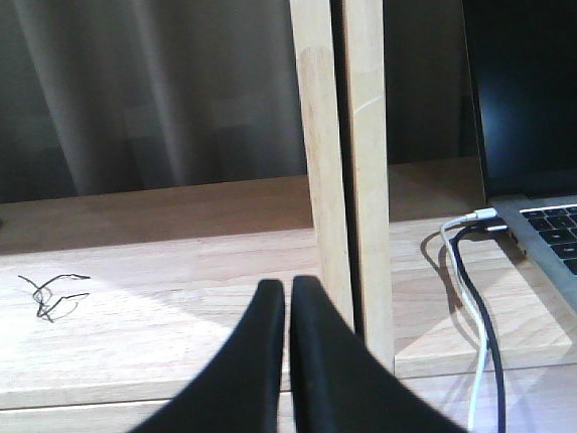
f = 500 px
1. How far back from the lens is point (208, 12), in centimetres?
58.9 cm or so.
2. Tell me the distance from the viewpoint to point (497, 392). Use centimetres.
Around 32.1 cm.
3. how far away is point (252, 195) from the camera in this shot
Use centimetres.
Point (252, 195) sits about 56.0 cm away.
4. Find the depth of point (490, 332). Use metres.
Maybe 0.329 m.
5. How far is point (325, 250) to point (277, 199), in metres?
Approximately 0.263 m.
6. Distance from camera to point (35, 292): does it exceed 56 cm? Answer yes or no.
No.
